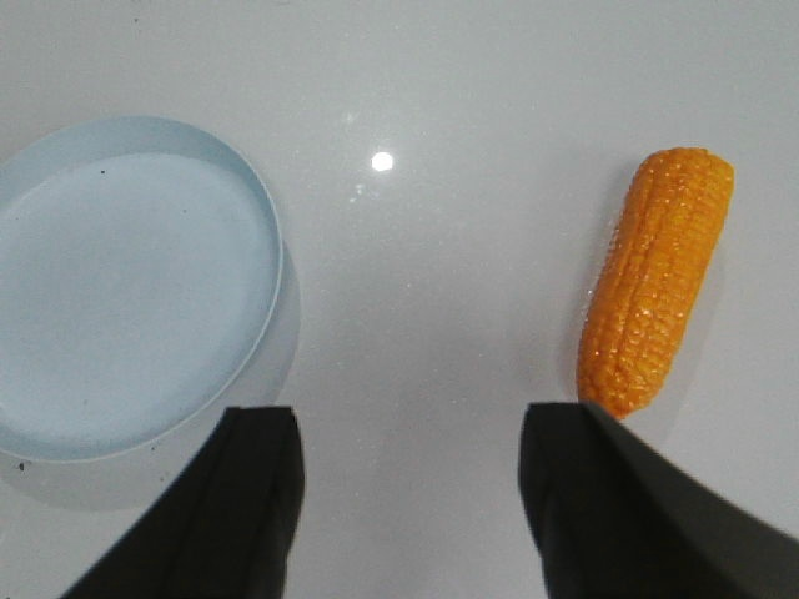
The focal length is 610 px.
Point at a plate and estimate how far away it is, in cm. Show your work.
Location: (142, 248)
Endpoints: (141, 116), (141, 443)
Span in pixels = 443 - 116 = 327 px
Real span ≈ 17.6 cm
Distance = focal length × real span / span in pixels = 610 × 17.6 / 327 = 32.8 cm
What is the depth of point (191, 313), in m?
0.318
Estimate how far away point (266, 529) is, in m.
0.084
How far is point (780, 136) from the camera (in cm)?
32.8
